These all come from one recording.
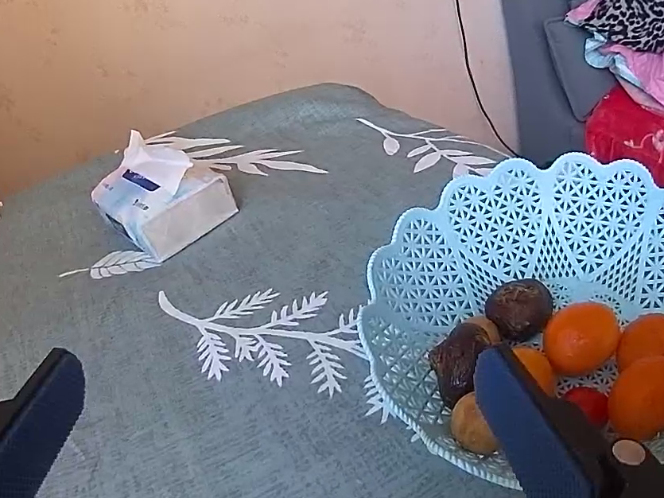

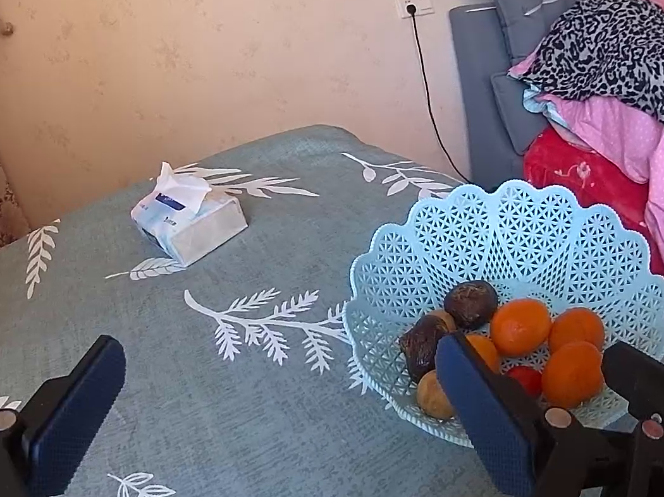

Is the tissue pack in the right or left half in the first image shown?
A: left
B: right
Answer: A
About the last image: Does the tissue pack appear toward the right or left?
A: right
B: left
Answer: B
